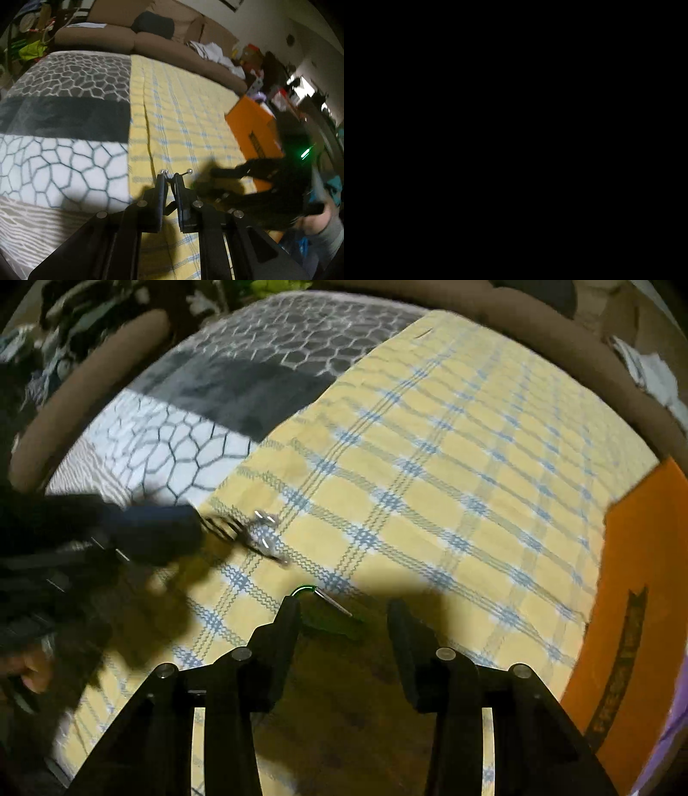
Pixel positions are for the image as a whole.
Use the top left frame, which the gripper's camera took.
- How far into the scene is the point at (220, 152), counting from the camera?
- 25 cm.
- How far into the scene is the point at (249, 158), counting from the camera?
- 27 cm.
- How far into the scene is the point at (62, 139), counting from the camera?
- 13 cm.
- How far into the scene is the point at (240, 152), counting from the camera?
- 28 cm.
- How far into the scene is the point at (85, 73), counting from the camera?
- 23 cm.
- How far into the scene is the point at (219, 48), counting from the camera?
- 106 cm.
